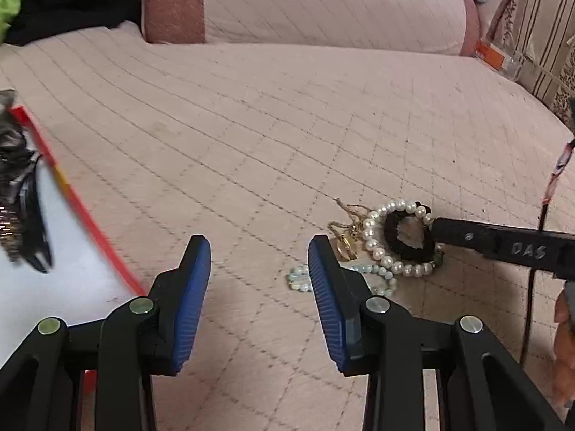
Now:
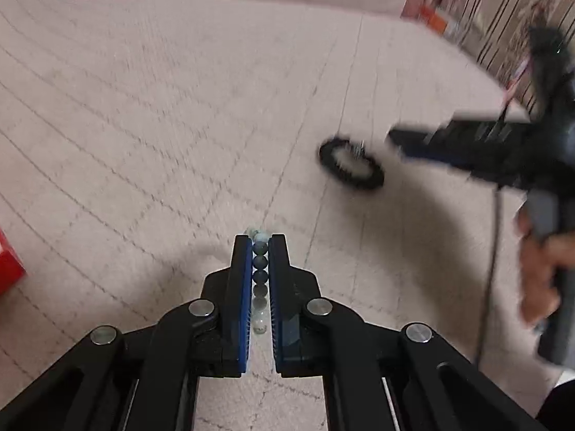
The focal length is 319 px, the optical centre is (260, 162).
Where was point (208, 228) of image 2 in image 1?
hidden
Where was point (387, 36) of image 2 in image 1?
[453, 78]
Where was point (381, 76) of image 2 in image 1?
[455, 122]
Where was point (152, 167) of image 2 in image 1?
[278, 225]
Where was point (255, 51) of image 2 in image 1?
[345, 104]
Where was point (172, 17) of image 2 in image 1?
[259, 68]
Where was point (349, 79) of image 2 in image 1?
[430, 128]
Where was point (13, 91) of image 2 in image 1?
[114, 143]
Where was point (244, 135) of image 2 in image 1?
[354, 191]
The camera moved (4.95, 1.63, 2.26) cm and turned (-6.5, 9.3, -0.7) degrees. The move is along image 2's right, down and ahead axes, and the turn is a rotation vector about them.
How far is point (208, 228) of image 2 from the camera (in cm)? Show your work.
In image 1: hidden, so can't triangulate
Depth by eye: about 19.2 cm
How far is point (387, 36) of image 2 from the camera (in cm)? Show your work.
In image 1: (453, 78)
Lens distortion: too large to triangulate
Depth by eye: about 53.6 cm
